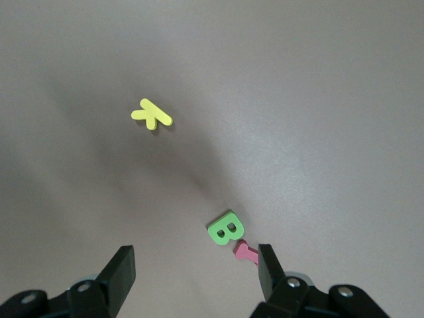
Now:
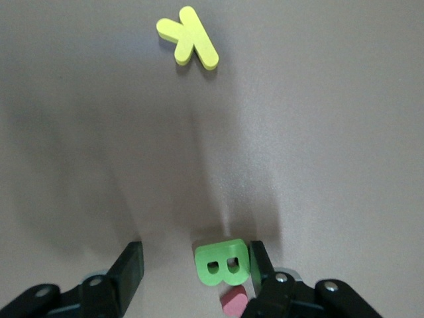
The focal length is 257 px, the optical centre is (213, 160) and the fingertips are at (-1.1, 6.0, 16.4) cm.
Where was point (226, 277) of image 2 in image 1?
[231, 236]
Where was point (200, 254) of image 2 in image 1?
[210, 228]
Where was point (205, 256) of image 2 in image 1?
[213, 228]
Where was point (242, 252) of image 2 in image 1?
[233, 218]
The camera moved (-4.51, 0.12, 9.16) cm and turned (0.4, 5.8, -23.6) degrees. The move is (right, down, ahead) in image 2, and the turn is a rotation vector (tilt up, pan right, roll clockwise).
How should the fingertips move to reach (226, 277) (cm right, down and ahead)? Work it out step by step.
Same point in image 1: (231, 236)
Lens distortion: small
Without the rotation = (231, 236) rotated by (-0.4, -5.8, 23.6) degrees = (173, 234)
Shift in x = 173 - 226 = -53 px
Pixels from centre = 173 - 213 = -40 px
Depth = (focal length × move right - pixels from centre × move ahead) / shift = (257 × (-4.51) - (-40) × 9.16) / (-53) = (-1159.07 - (-366.4)) / (-53) = -792.67 / (-53) = 15.0 cm
Right of the camera = (x - centre x) × depth / focal length = (226 - 213) × 15.0 / 257 = 0.8 cm
Down from the camera = (y - centre y) × depth / focal length = (277 - 160) × 15.0 / 257 = 6.8 cm
From the fingertips = (right, down, depth) - fingertips = (0.8, 6.8, 15.0) - (-1.1, 6.0, 16.4) = (1.9, 0.8, -1.4) cm
Between the fingers? yes
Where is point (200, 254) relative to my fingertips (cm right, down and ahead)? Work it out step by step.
Same point in image 1: (210, 228)
Lens distortion: small
Without the rotation = (210, 228) rotated by (-0.4, -5.8, 23.6) degrees = (157, 218)
Shift in x = 157 - 200 = -43 px
Pixels from centre = 157 - 213 = -56 px
Depth = (focal length × move right - pixels from centre × move ahead) / shift = (257 × (-4.51) - (-56) × 9.16) / (-43) = (-1159.07 - (-512.96)) / (-43) = -646.11 / (-43) = 15.0 cm
Right of the camera = (x - centre x) × depth / focal length = (200 - 213) × 15.0 / 257 = -0.8 cm
Down from the camera = (y - centre y) × depth / focal length = (254 - 160) × 15.0 / 257 = 5.5 cm
From the fingertips = (right, down, depth) - fingertips = (-0.8, 5.5, 15.0) - (-1.1, 6.0, 16.4) = (0.3, -0.5, -1.4) cm
Between the fingers? yes
